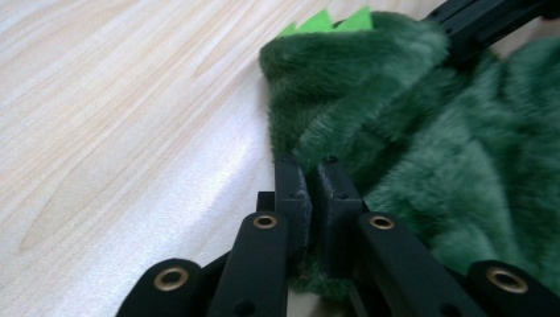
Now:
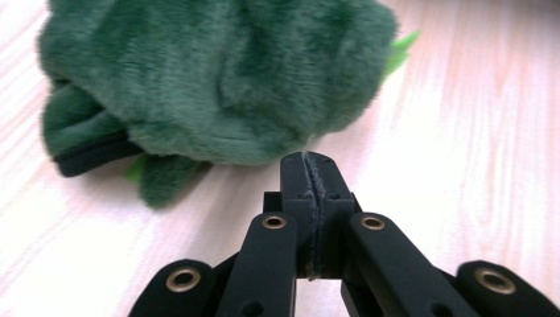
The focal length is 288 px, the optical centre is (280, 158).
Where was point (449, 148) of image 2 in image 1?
out of view
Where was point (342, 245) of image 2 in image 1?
on the gripper
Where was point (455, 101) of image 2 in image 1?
out of view
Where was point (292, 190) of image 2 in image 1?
on the gripper
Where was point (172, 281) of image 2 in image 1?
on the gripper
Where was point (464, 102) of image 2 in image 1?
out of view
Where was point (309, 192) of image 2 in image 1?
on the gripper
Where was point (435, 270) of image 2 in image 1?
on the gripper
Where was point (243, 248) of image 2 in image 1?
on the gripper
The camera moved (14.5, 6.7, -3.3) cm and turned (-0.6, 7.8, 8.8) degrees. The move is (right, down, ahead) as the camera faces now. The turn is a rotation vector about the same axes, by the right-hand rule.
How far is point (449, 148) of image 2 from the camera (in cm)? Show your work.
Same point in image 1: out of view, so can't triangulate
Estimated depth ~ 17.3 cm
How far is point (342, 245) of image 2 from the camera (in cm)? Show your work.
Same point in image 1: it moves with the camera, so can't triangulate
Estimated depth ~ 7.8 cm
